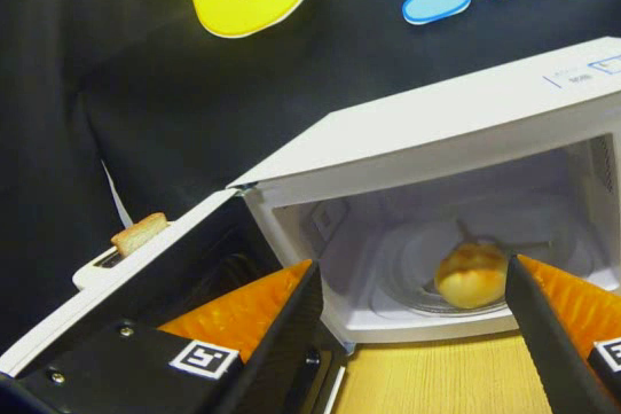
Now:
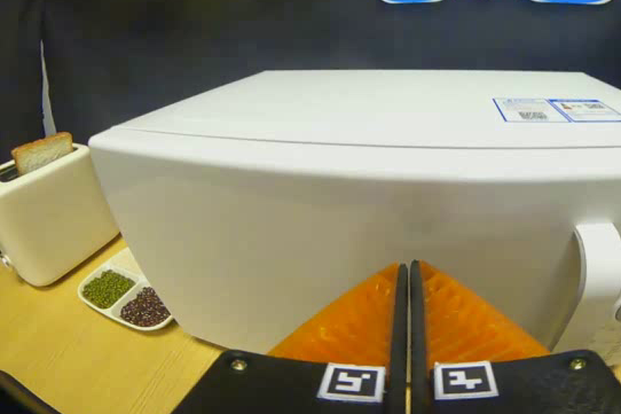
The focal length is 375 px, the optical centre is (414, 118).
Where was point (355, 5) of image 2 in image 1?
[389, 34]
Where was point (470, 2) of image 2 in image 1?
[490, 4]
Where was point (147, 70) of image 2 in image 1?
[214, 138]
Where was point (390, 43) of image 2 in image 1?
[434, 58]
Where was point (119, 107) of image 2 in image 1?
[196, 184]
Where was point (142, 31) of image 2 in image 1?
[198, 104]
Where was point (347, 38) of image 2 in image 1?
[395, 64]
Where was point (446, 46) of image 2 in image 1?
[484, 48]
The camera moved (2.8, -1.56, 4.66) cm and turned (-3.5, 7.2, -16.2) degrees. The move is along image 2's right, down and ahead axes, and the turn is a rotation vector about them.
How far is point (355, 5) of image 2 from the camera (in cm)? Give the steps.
Same point in image 1: (389, 34)
Lens distortion: too large to triangulate
Depth by eye ~ 51.9 cm
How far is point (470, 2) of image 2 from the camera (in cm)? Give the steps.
Same point in image 1: (490, 4)
Lens distortion: too large to triangulate
Depth by eye ~ 49.8 cm
